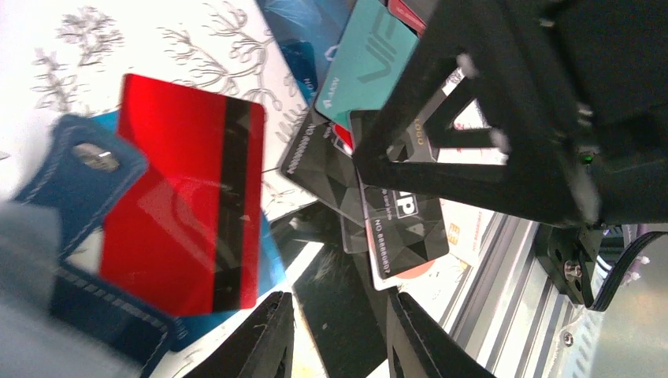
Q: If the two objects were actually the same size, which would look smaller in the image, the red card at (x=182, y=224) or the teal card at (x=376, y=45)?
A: the teal card
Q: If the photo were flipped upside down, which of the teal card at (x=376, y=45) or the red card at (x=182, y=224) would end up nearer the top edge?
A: the red card
